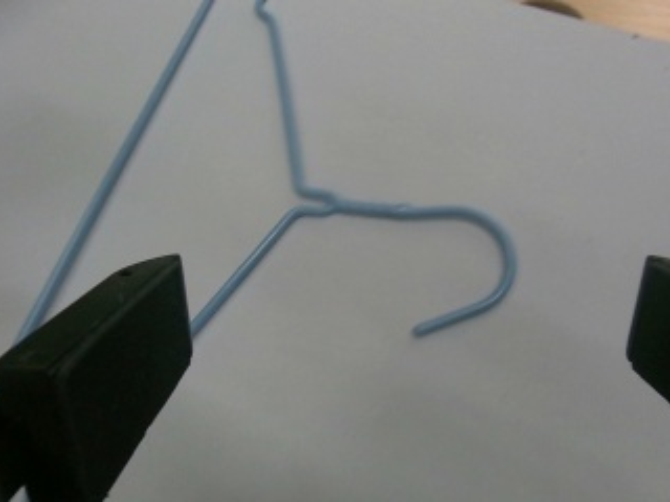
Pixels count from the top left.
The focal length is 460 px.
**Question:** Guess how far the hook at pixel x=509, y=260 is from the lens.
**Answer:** I'd say 19 cm.

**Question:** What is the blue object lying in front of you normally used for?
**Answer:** It is normally used for hanging up clothes.

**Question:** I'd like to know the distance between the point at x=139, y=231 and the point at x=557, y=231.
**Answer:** I'd say 19 cm.

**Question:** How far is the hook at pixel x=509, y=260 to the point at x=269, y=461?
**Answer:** approx 12 cm

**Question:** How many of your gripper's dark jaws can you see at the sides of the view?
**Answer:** Two dark jaws are visible, one on each side.

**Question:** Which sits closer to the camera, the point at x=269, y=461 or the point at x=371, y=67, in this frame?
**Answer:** That would be the point at x=269, y=461.

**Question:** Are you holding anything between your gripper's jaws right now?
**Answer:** No, nothing is gripped.

